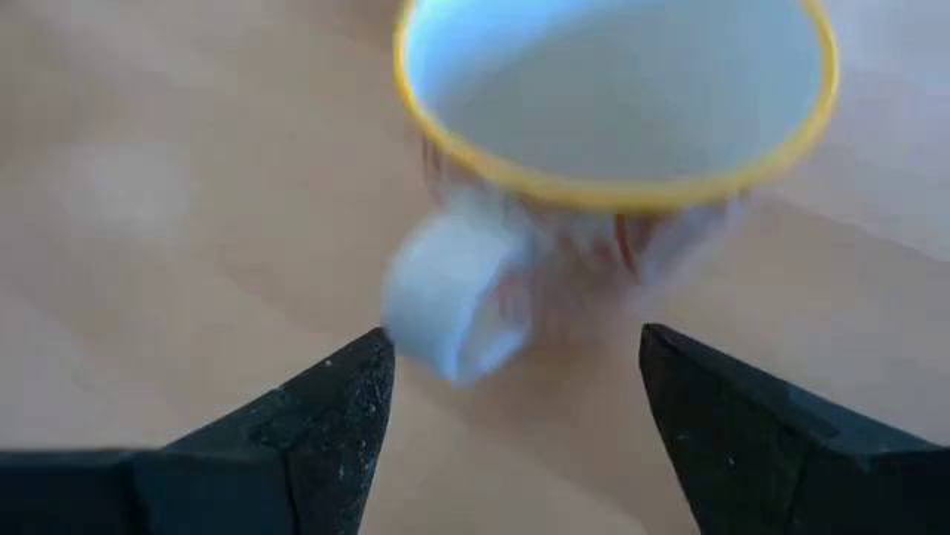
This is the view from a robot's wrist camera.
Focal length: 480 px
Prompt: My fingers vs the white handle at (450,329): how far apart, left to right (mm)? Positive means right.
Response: -16

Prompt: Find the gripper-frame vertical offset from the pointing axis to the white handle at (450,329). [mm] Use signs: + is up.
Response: +9

